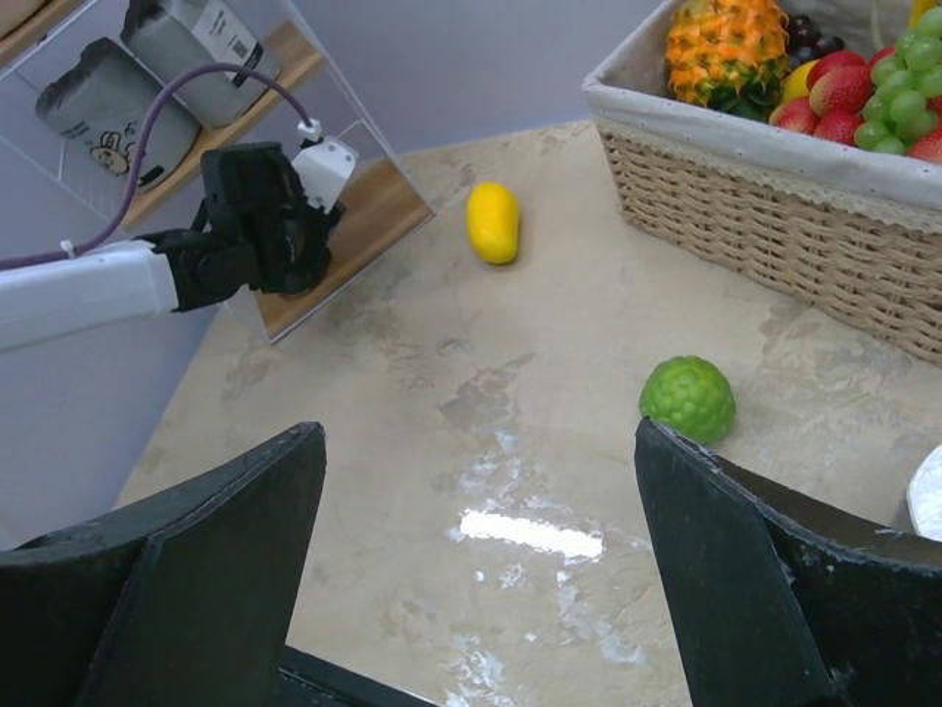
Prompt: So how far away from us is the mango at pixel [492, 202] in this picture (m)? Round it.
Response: 0.68m

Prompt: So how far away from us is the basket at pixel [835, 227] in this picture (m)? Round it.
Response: 0.42m

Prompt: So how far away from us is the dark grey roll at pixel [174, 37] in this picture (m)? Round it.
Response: 0.55m

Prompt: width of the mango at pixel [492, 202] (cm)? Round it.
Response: 6cm

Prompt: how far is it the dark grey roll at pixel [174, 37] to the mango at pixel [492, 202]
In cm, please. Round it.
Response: 36cm

